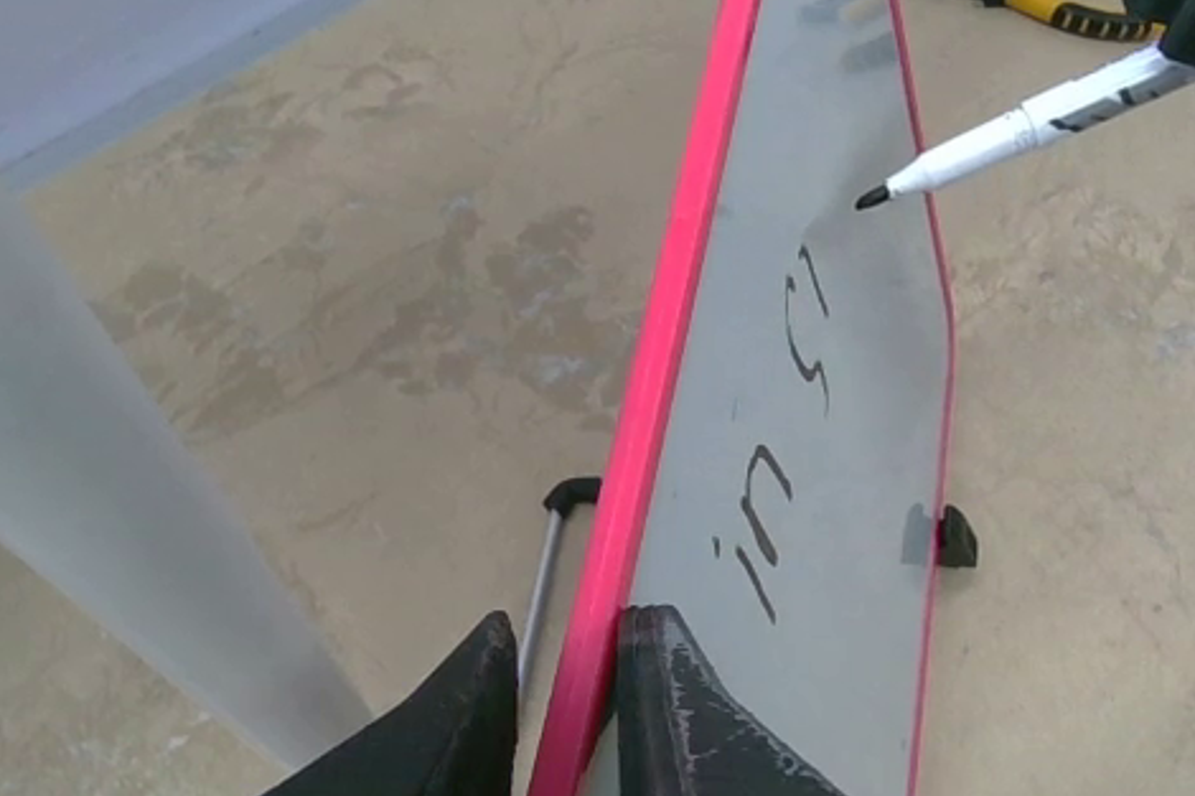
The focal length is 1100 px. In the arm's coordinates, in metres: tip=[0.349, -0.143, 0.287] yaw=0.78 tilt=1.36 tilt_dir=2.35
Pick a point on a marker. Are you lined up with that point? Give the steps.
Marker: at (1145, 75)
Where the gripper would land, going straight down: (583, 626)
Offset right in the picture ≈ 0.101 m
Offset up in the picture ≈ 0.104 m
Picture right, in the arm's axes = (cos(yaw), sin(yaw)) = (cos(0.78), sin(0.78)) = (0.711, 0.703)
Picture up, in the arm's axes = (-sin(yaw), cos(yaw)) = (-0.703, 0.711)
Move = offset right * picture right + offset up * picture up = 0.101 * (0.711, 0.703) + 0.104 * (-0.703, 0.711) = (-0.001, 0.145) m
New position = tip + move = (0.349, -0.143) + (-0.001, 0.145) = (0.348, 0.002) m
Length of the move = sqrt((-0.001)^2 + 0.145^2) = 0.145 m
Lined up (within 0.02 m)? 0.145 >= 0.02, so no
